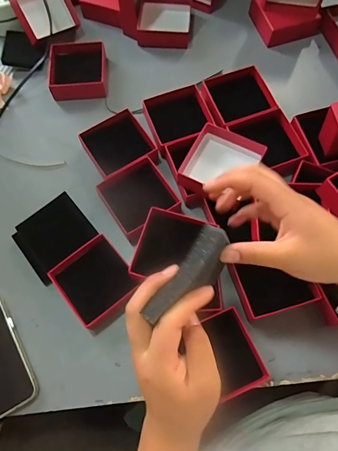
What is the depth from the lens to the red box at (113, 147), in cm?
50.9
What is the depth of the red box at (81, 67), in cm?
56.3
